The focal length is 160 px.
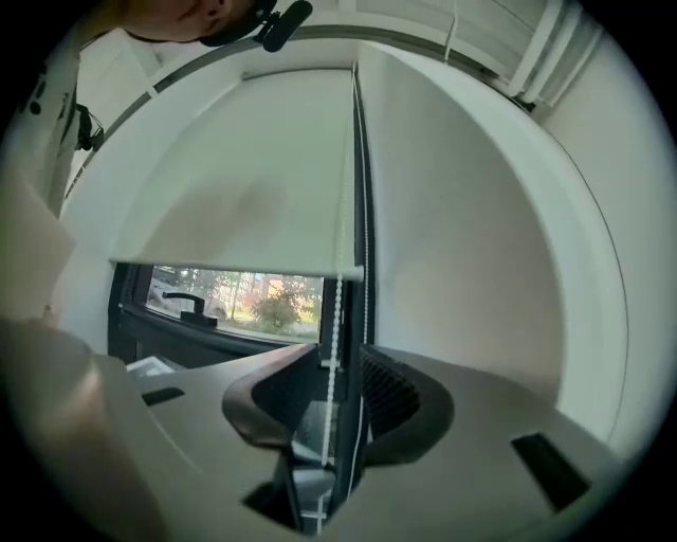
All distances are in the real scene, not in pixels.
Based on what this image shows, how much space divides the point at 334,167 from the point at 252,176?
0.171 metres

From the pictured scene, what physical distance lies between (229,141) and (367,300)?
529mm

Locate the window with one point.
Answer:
(243, 302)

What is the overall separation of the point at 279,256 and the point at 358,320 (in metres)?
0.154

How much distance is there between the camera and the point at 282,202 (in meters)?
0.263

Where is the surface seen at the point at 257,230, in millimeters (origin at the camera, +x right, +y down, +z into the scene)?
(-136, -65, 246)

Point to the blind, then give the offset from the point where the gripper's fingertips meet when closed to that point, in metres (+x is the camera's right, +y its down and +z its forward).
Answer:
[233, 180], offset (-0.215, -0.239, 0.168)

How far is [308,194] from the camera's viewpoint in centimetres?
27.0

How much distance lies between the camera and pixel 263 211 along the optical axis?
25.7 centimetres

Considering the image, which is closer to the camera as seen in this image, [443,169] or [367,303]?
[443,169]

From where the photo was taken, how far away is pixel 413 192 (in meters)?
0.126

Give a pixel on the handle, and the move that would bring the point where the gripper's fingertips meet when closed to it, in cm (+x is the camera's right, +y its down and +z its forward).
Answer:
(198, 305), offset (-32.9, 3.4, 19.8)

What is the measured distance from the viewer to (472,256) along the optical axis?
0.200 feet

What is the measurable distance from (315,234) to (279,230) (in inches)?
2.39

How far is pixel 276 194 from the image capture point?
10.54 inches

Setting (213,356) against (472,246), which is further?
(213,356)

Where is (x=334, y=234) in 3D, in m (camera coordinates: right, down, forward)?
(-0.007, -0.055, 0.249)

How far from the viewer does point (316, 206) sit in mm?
262

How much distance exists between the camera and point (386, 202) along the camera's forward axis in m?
0.210
